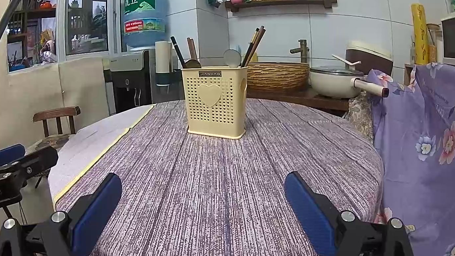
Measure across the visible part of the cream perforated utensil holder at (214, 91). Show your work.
Actual span: about 13.7 cm
Edges: (185, 101), (245, 103)
Span in pixels = sqrt((245 - 185)^2 + (103 - 101)^2) = 60 px
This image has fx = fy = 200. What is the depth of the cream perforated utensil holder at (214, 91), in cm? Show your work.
Distance = focal length * actual span / span in pixels = 200 * 13.7 / 60 = 45.7 cm
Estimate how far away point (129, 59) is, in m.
1.02
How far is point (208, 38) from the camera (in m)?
1.19
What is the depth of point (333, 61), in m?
1.06
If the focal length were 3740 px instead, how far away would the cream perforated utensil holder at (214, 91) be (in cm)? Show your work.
Distance = focal length * actual span / span in pixels = 3740 * 13.7 / 60 = 854.0 cm
